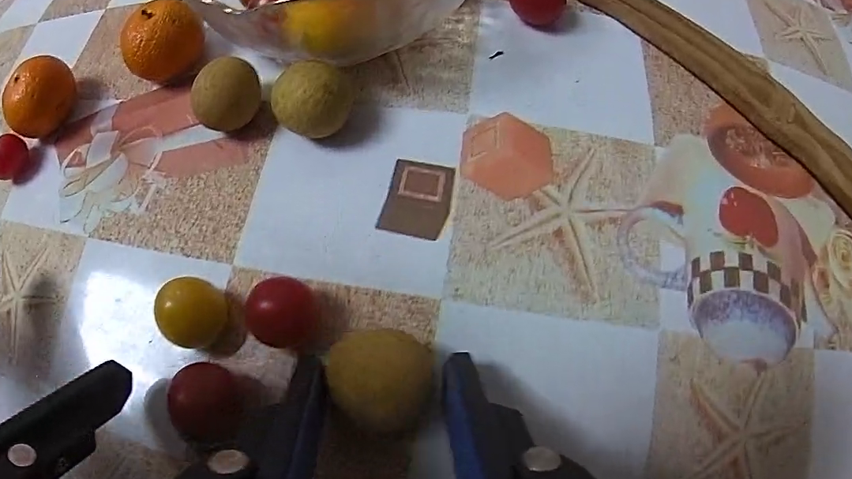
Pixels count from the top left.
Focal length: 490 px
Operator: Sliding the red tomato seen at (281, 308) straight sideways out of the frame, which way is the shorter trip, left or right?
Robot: left
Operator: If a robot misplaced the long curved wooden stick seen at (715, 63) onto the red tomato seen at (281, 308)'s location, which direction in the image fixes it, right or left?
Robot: right
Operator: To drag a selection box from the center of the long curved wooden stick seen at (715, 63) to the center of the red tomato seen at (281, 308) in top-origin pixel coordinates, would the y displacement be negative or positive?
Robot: positive
